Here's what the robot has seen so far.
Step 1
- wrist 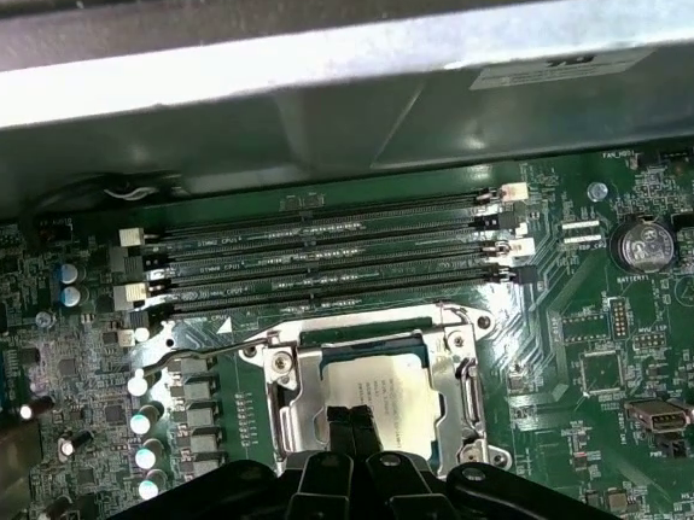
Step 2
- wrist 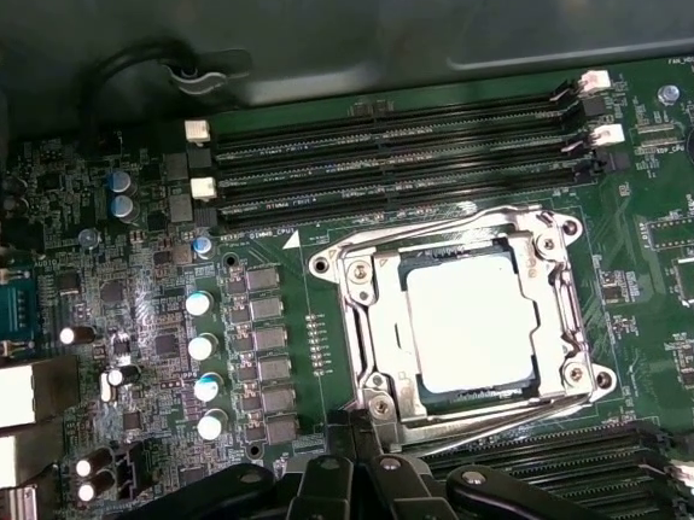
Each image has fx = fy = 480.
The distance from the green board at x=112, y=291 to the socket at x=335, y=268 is 7.9 cm.
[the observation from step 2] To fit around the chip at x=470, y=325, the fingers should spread 4.4 cm.
